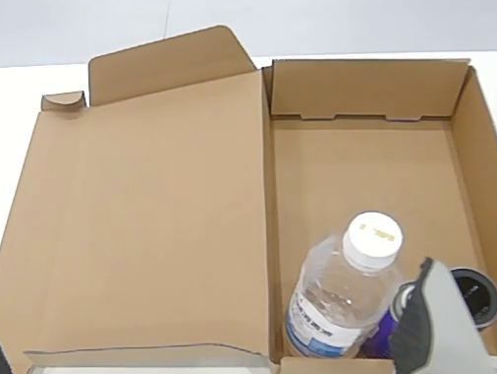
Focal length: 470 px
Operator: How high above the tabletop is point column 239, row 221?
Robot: Its height is 2.4 inches.
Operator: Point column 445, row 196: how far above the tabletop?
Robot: It's 0.0 inches up.
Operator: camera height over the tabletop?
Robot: It's 16.5 inches up.
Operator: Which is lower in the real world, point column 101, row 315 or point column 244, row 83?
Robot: It's point column 101, row 315.
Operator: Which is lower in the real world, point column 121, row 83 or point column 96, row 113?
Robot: It's point column 96, row 113.
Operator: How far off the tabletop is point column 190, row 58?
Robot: Its height is 2.8 inches.
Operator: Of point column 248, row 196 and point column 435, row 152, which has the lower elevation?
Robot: It's point column 435, row 152.
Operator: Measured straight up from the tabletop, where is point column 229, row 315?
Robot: It's 2.4 inches up.
